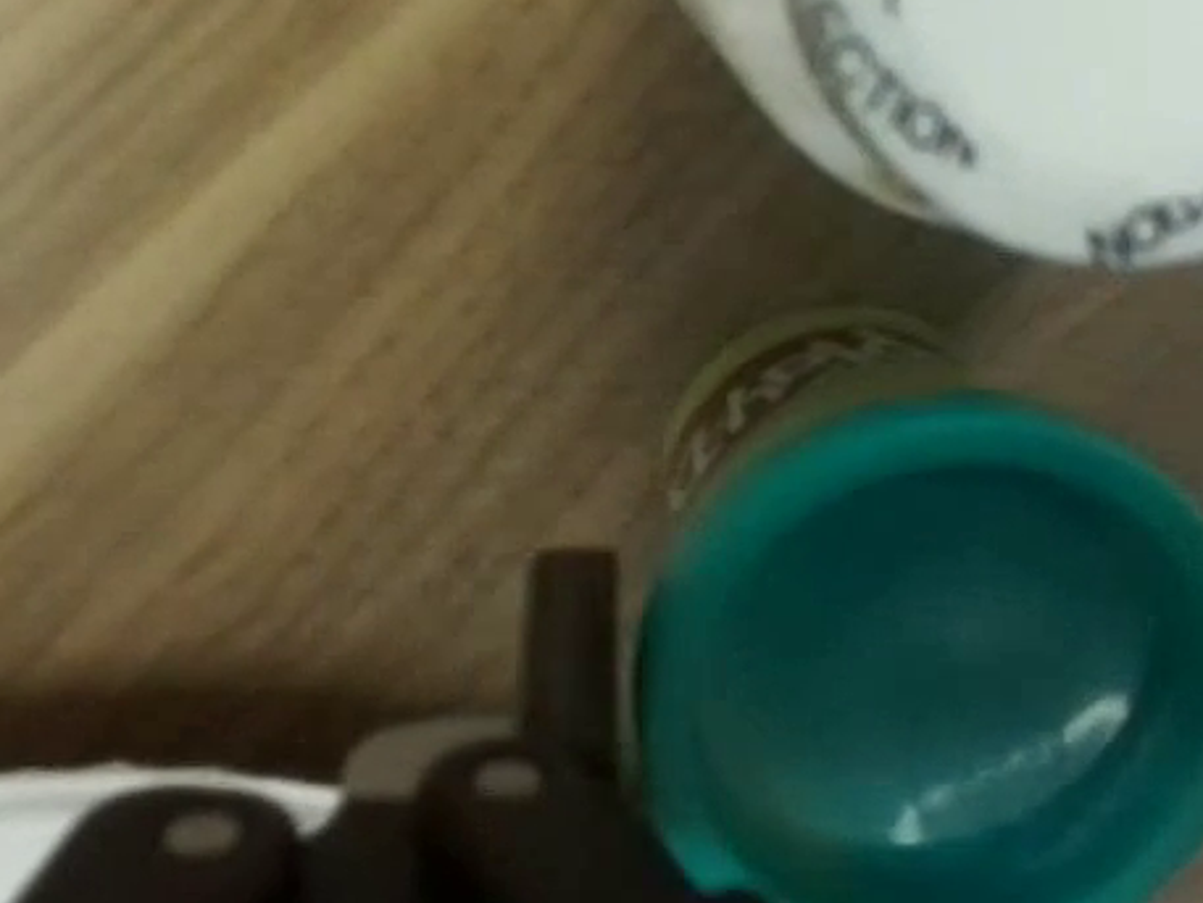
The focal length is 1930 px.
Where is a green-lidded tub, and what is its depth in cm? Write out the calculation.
Position in the image: (943, 698)
Edge pixels: (682, 519), (1202, 845)
Apparent span = sqrt((1202 - 682)**2 + (845 - 519)**2) = 614 px
Actual span ~ 5.1 cm
Depth = focal length * actual span / apparent span = 1930 * 5.1 / 614 = 16.0 cm
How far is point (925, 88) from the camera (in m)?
0.109
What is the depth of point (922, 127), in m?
0.109
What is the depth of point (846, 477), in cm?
14.9
